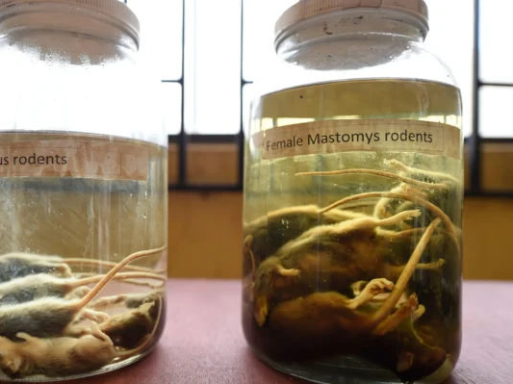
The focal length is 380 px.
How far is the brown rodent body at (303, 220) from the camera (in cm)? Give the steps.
Opposite edges: (255, 262), (361, 213)
Real size ≈ 7.9 cm
Apparent size = √((361 − 255)² + (262 − 213)²) = 117 px
Distance = focal length × real size / apparent size = 380 × 7.9 / 117 = 25.7 cm
